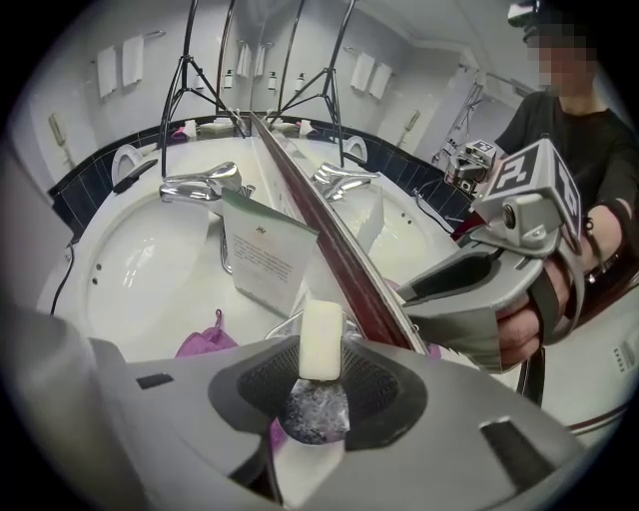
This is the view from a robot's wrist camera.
**How far into the scene is the printed card located at (x=265, y=255), counting from the camera? Round it.**
13 cm

**between point (x=254, y=188) and point (x=398, y=163) which is further from camera**
Point (x=398, y=163)

**How far does the camera sit from point (x=208, y=168)? Round it.**
39 cm

**From this vantage point, how far off is point (x=391, y=133)? Round it.**
127 cm

